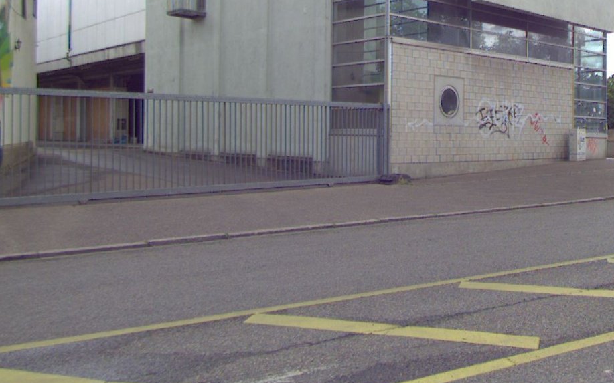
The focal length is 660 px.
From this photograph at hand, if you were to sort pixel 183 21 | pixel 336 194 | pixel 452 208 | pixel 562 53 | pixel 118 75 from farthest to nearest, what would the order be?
pixel 118 75 → pixel 183 21 → pixel 562 53 → pixel 336 194 → pixel 452 208

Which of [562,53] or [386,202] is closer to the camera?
[386,202]

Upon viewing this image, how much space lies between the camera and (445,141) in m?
18.9

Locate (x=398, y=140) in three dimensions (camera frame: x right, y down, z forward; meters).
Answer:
(2.50, -1.32, 17.71)

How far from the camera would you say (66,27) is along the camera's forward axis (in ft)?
130

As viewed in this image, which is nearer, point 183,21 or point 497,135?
point 497,135

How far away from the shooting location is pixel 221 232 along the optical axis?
9812 millimetres

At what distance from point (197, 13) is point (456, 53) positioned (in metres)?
10.6

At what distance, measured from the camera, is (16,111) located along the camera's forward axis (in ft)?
71.7

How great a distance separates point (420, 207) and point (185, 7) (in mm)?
15349

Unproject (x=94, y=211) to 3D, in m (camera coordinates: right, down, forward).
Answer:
(-3.34, 0.28, 11.10)

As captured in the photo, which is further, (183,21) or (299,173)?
(183,21)

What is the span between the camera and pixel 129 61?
38.6 metres

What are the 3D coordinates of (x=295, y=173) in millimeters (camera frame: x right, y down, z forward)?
(-261, -483, 18036)

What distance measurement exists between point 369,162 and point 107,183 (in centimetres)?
653

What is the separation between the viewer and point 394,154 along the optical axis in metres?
17.7

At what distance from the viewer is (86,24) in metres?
37.3

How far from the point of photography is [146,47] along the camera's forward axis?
28.0 meters

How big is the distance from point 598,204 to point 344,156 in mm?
8292

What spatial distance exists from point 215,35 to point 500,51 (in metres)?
9.99

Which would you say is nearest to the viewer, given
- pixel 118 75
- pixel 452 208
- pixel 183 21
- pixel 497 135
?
pixel 452 208

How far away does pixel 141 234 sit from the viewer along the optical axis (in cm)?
938

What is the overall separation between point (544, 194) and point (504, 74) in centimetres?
825
